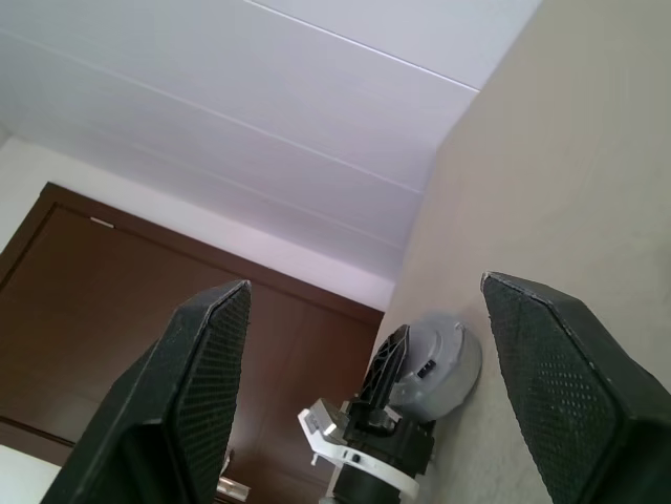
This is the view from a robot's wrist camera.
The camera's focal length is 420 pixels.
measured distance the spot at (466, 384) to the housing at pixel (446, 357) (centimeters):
2.3
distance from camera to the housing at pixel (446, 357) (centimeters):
30.0
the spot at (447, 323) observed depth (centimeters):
32.6
